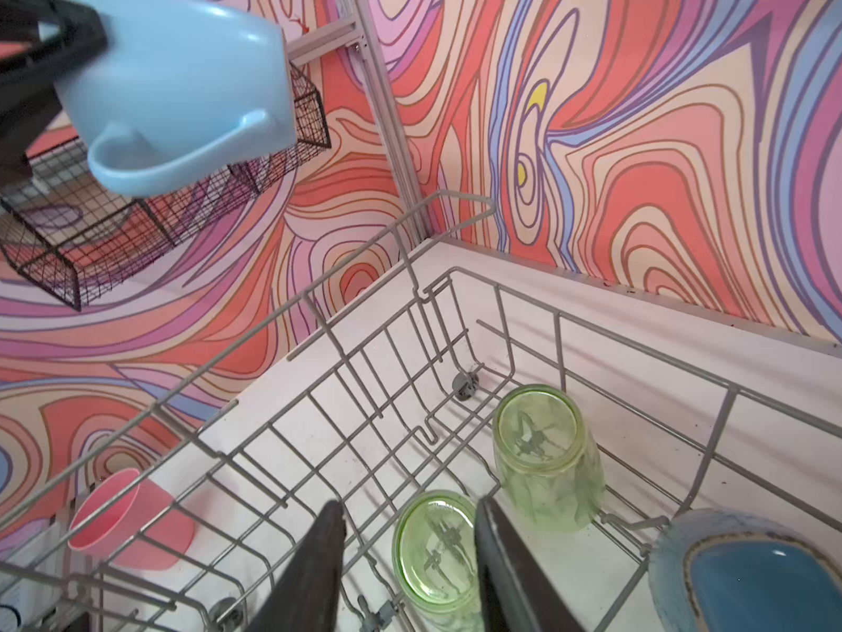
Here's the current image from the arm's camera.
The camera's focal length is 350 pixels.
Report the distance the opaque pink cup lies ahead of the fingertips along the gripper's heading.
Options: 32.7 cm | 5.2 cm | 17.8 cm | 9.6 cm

17.8 cm

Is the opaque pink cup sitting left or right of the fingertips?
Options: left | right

left

